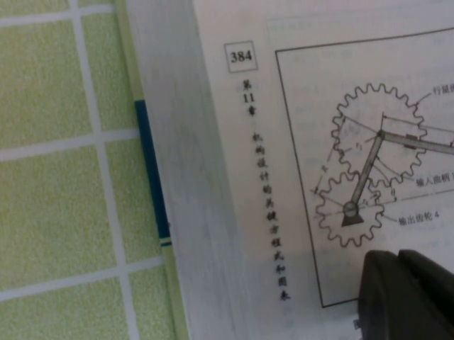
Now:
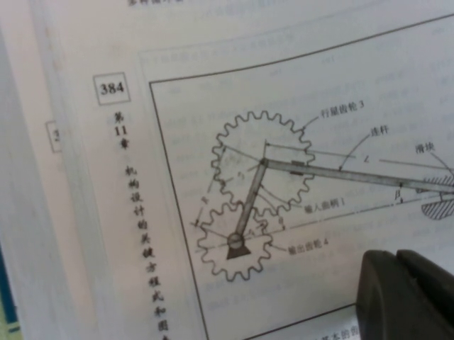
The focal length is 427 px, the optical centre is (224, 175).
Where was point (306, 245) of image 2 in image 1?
[416, 217]
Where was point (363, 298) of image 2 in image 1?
on the gripper
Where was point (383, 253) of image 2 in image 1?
on the gripper
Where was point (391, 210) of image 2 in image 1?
out of view
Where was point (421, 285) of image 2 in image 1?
on the gripper
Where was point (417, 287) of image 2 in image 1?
on the gripper
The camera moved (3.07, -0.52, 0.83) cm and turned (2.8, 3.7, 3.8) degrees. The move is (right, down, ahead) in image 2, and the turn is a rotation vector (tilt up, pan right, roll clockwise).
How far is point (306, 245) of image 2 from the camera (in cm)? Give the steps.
Same point in image 1: (416, 217)
Lens distortion: small
With the camera's turn undone = (416, 217) rotated by (-2.8, -3.7, -3.8) degrees = (388, 225)
Disparity in x = 388 - 306 = 82 px
Pixels from centre = 388 - 224 = 164 px
Depth = (focal length * move right - pixels from centre * move ahead) / disparity = (427 * 3.07 - 164 * 0.83) / 82 = (1310.89 - 136.12) / 82 = 1174.77 / 82 = 14.3 cm
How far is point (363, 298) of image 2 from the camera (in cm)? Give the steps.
Same point in image 1: it moves with the camera, so can't triangulate
Estimated depth: about 10.9 cm
